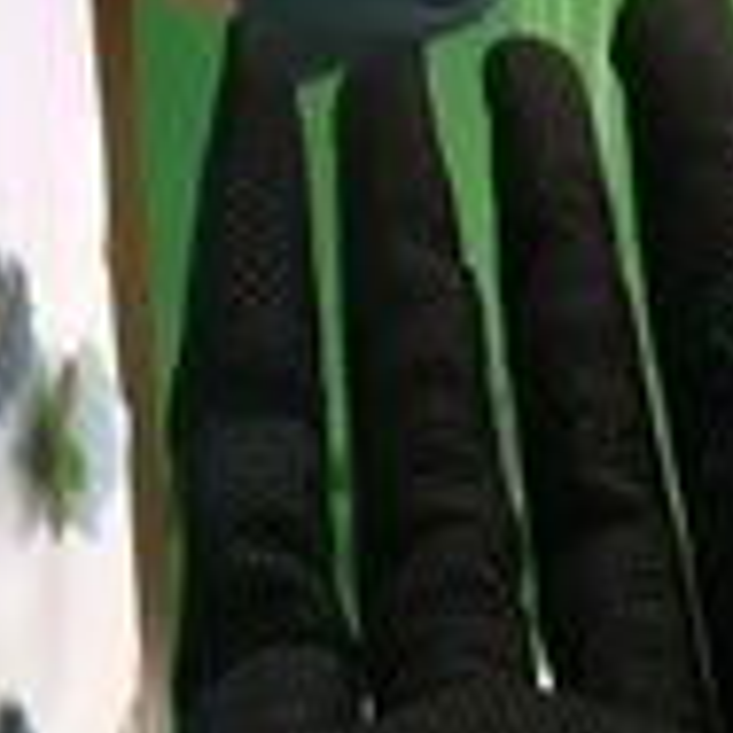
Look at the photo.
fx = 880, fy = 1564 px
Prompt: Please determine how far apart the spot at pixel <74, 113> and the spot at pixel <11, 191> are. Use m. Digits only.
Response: 0.060

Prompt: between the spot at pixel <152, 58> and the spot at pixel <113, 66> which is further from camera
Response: spot at pixel <152, 58>

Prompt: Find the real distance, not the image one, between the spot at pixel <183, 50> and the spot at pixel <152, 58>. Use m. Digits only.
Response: 0.046

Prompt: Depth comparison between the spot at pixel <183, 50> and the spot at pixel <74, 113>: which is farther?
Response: spot at pixel <183, 50>

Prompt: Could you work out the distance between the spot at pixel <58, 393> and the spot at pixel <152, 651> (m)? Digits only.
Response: 0.160

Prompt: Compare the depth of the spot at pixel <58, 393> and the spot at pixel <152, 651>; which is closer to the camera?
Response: spot at pixel <58, 393>

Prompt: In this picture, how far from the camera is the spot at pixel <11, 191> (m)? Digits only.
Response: 0.375

